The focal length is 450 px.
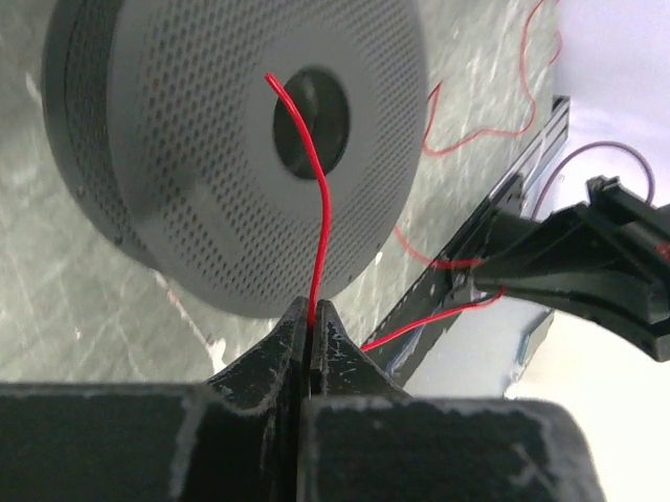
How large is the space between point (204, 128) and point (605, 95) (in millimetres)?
692

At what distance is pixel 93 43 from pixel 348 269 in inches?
6.63

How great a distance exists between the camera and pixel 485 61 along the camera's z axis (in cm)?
46.9

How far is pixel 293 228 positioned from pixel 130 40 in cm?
10.9

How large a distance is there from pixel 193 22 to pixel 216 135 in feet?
0.13

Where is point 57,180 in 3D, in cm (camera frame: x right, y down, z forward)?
(-12.5, -3.2, 20.2)

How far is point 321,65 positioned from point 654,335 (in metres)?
0.22

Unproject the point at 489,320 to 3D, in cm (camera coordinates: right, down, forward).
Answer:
(24.1, 10.9, 70.6)

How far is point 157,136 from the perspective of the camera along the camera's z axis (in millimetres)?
161

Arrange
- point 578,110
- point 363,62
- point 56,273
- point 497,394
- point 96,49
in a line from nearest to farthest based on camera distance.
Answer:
point 96,49 → point 56,273 → point 363,62 → point 578,110 → point 497,394

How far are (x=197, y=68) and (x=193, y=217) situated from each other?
0.185 feet

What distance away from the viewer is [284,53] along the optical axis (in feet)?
0.63

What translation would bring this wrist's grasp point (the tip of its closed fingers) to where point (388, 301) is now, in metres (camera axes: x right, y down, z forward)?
(0.061, 0.033, 0.307)

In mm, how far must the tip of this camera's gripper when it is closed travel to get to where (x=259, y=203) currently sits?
74

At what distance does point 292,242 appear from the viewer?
228 mm

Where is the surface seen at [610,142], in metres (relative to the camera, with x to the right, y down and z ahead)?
(0.432, -0.170, 0.704)

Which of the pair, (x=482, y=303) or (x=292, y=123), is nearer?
(x=292, y=123)

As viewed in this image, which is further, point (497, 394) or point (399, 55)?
point (497, 394)

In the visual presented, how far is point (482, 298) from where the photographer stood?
25.11 inches

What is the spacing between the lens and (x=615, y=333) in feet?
0.86

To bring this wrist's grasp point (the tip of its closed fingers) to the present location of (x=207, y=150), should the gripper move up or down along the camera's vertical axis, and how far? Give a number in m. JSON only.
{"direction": "up", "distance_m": 0.058}

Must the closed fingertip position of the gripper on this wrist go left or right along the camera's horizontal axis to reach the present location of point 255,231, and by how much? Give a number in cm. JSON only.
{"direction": "left", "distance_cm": 3.0}

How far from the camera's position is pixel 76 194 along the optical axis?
20.8 centimetres

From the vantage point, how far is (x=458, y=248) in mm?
536

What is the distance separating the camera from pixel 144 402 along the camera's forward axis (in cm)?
3.4

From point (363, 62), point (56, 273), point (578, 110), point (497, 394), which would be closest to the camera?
point (56, 273)

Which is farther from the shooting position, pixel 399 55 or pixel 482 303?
pixel 482 303
